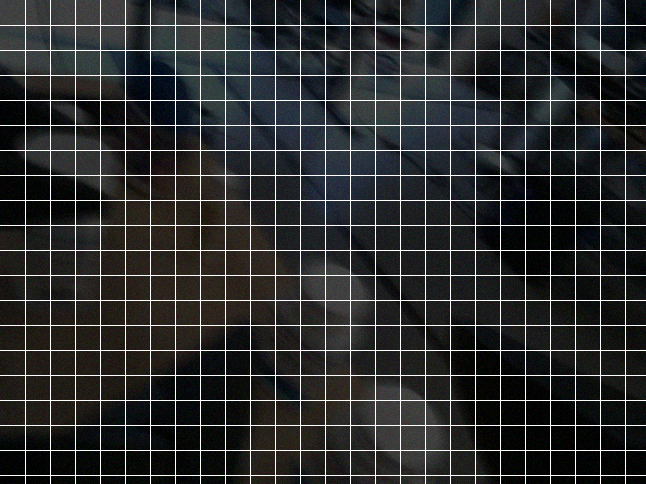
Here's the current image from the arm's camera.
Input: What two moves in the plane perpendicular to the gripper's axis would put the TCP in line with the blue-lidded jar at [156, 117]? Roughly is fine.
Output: 13 centimeters to the left, 3 centimeters up
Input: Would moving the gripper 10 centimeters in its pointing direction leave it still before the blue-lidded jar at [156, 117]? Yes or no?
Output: yes
